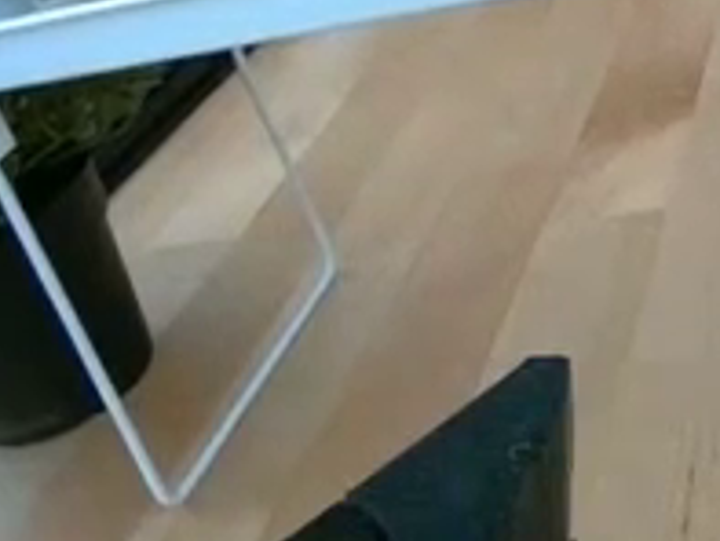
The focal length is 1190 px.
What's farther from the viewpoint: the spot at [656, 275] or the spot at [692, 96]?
I'd go with the spot at [692, 96].
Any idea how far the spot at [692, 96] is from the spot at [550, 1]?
Around 16.9 centimetres.
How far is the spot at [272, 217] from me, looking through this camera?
52.5 centimetres, roughly.
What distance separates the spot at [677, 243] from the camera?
Close to 39.5 centimetres.
